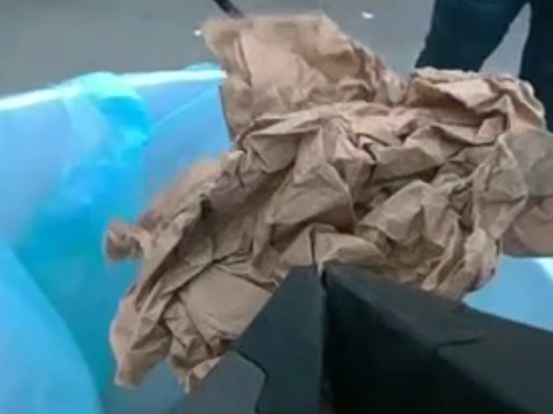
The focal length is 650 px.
depth at the crumpled paper scrap at pixel (366, 195) (centimeters) ... 13.1
deeper object, point (298, 163) vs point (131, 167) ... point (131, 167)
3D dist the crumpled paper scrap at pixel (366, 195) to point (59, 99) (centimeters) ... 14.0
point (413, 384) depth estimate (centimeters) ... 6.7
point (503, 13) distance from lens (centimeters) ... 137.7
point (161, 135)/point (157, 63) farther from lens ... point (157, 63)
